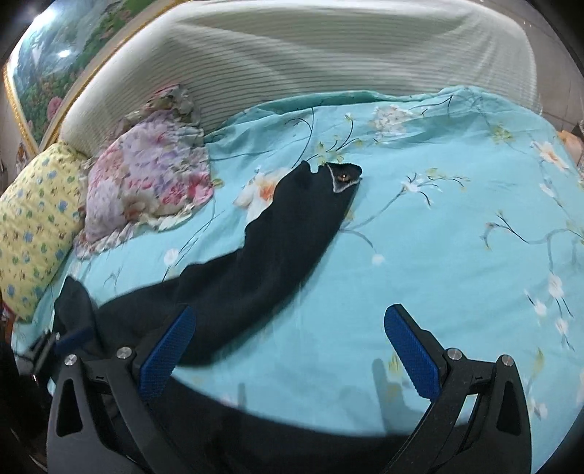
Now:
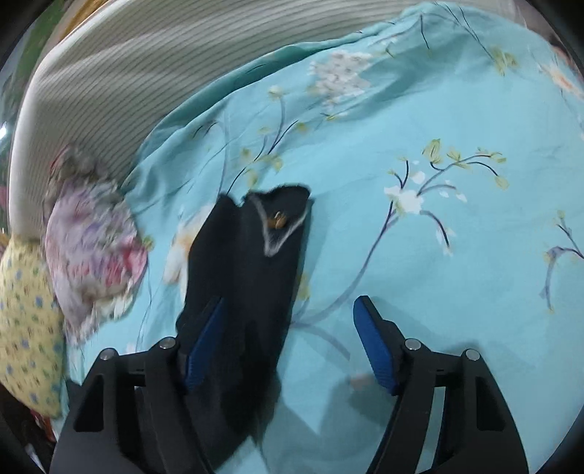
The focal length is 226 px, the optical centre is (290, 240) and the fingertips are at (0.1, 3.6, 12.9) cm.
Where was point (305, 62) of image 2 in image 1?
[372, 105]
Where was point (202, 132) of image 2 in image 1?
[292, 123]
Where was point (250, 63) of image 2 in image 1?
[337, 92]
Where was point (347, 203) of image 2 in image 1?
[379, 183]
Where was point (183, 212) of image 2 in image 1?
[260, 169]
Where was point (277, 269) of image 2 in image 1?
[338, 201]
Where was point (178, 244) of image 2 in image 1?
[254, 184]
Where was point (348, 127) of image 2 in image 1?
[386, 151]
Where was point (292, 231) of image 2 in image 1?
[351, 185]
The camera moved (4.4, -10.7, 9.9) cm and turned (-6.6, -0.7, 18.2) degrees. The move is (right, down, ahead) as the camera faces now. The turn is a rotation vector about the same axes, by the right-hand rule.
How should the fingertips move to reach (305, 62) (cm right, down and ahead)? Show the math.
Same point in image 1: (372, 105)
Lens distortion: too large to triangulate
Estimated depth ≈ 19.2 cm
Right of the camera ≈ 1.7 cm
Down from the camera ≈ -19.9 cm
From the fingertips = (right, down, depth) - fingertips = (1.7, -19.9, 19.2) - (0.1, 3.6, 12.9) = (1.6, -23.5, 6.3) cm
Would the fingertips close on that exact spot? no
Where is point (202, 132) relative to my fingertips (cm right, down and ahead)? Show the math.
Same point in image 1: (292, 123)
Lens distortion: too large to triangulate
Estimated depth ≈ 23.9 cm
Right of the camera ≈ -10.8 cm
Down from the camera ≈ -13.3 cm
From the fingertips = (right, down, depth) - fingertips = (-10.8, -13.3, 23.9) - (0.1, 3.6, 12.9) = (-10.9, -16.9, 11.0) cm
Would the fingertips close on that exact spot? no
